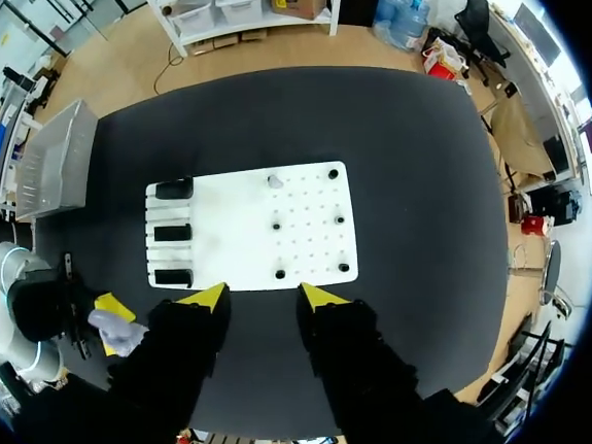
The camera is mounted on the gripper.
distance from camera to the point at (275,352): 0.27 metres
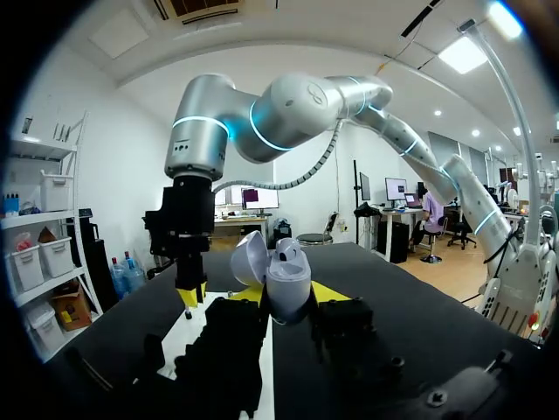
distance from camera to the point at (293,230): 2.81 metres
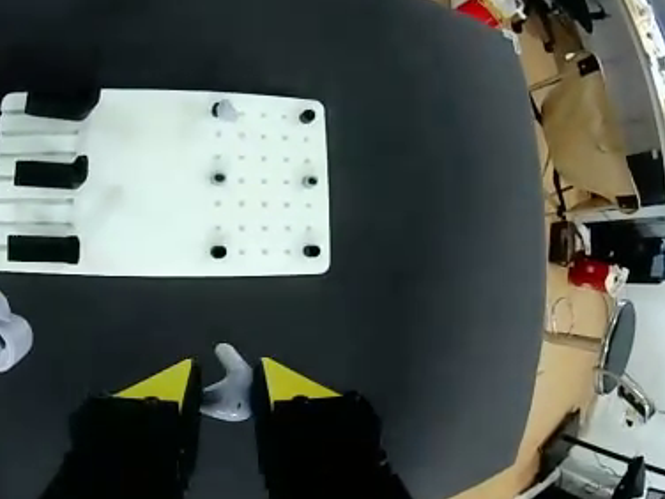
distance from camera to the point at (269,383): 0.09 metres
